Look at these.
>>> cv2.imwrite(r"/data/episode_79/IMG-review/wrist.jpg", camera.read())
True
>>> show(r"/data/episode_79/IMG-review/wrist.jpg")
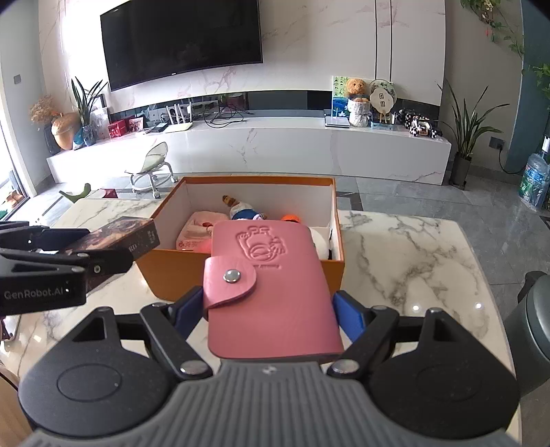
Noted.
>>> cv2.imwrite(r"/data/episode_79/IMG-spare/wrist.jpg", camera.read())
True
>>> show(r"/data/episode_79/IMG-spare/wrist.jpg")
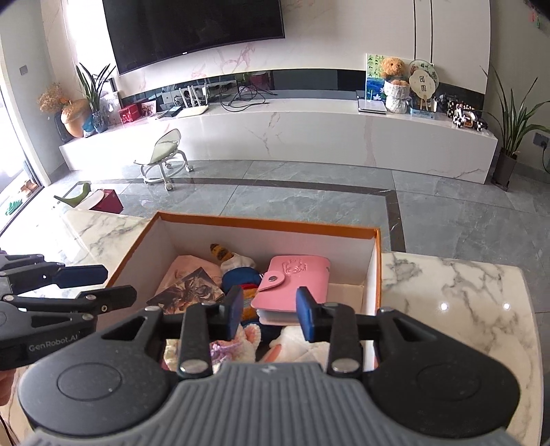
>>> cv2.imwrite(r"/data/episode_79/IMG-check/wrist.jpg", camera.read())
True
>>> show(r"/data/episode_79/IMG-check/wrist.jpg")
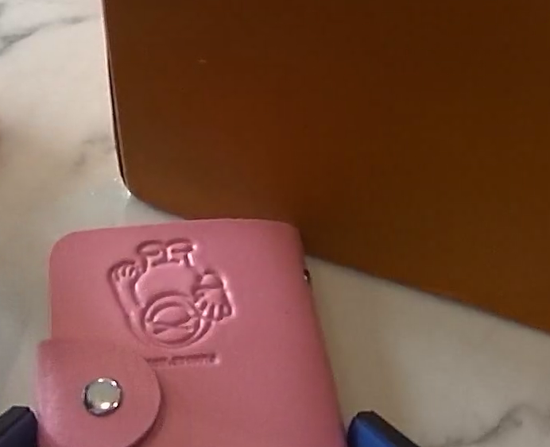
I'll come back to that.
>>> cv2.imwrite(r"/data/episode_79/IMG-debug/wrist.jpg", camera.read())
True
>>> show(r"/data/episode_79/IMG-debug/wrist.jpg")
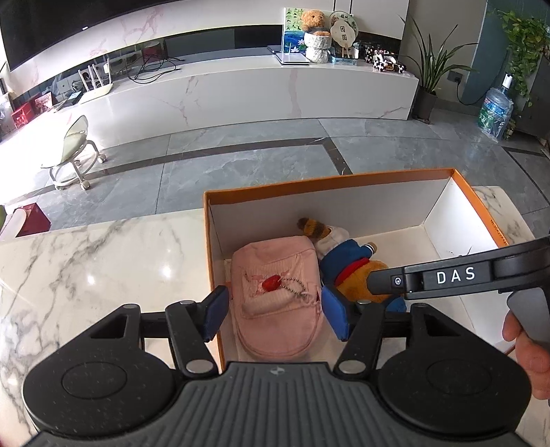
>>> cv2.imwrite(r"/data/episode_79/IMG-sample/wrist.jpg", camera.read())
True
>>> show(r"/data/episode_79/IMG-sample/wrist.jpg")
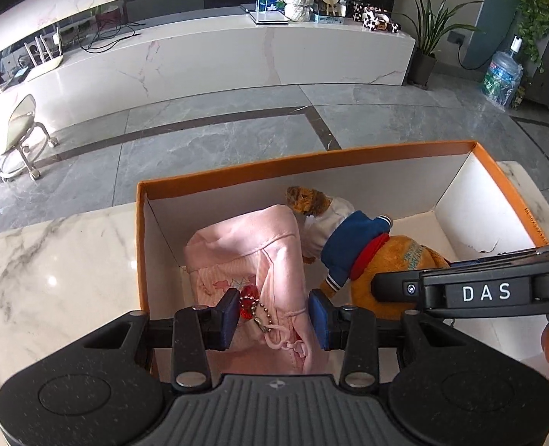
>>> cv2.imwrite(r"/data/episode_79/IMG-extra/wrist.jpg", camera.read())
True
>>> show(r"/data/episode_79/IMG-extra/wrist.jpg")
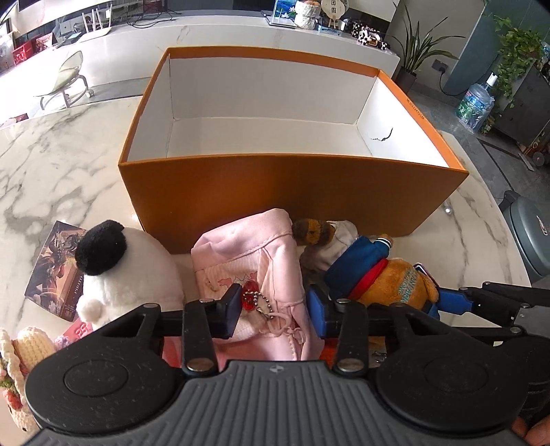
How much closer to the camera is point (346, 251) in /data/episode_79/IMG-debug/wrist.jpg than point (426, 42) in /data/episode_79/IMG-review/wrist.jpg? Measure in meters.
0.81 meters
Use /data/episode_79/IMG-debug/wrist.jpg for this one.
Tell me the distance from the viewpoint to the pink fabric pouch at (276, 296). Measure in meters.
About 0.23 meters
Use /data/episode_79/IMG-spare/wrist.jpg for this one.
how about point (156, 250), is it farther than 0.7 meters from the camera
No
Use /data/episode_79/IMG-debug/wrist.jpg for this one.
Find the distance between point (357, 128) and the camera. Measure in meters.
About 1.29 meters
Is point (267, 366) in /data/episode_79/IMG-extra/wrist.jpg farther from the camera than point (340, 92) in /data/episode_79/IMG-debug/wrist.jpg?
No
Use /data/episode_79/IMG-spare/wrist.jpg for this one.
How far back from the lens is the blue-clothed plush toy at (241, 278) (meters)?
About 0.31 meters
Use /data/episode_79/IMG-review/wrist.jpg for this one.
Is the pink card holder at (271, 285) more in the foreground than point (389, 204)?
Yes
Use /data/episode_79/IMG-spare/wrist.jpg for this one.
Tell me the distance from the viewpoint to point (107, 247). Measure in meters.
About 0.47 meters
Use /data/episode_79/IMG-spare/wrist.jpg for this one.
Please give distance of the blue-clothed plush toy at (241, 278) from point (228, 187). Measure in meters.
About 1.04 meters
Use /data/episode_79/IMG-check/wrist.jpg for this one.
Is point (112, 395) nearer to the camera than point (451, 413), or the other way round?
Point (112, 395)
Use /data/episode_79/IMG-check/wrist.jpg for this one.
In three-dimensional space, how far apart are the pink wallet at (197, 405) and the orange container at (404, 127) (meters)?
About 0.08 meters
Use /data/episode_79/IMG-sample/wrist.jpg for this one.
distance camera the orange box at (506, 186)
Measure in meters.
About 0.19 meters
